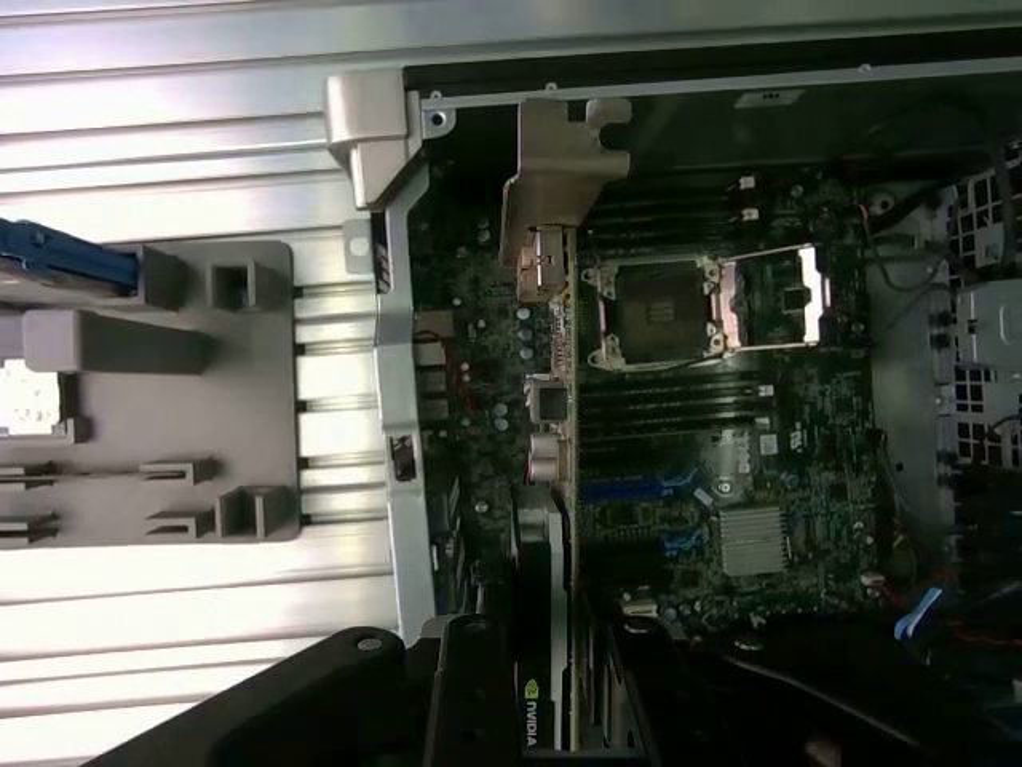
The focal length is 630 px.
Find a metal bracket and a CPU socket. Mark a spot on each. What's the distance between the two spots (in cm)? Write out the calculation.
Metal bracket: at (374, 139), depth ≈ 27.1 cm
CPU socket: at (673, 310), depth ≈ 42.2 cm
Gap across the image ≈ 17.7 cm
Depth gap = 42.2 − 27.1 = 15.1 cm
Total distance = √(gap across the image² + depth gap²) = √(17.7² + 15.1²) = 23.3 cm
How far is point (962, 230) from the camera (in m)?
0.419
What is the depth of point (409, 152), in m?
0.272
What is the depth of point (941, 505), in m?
0.436
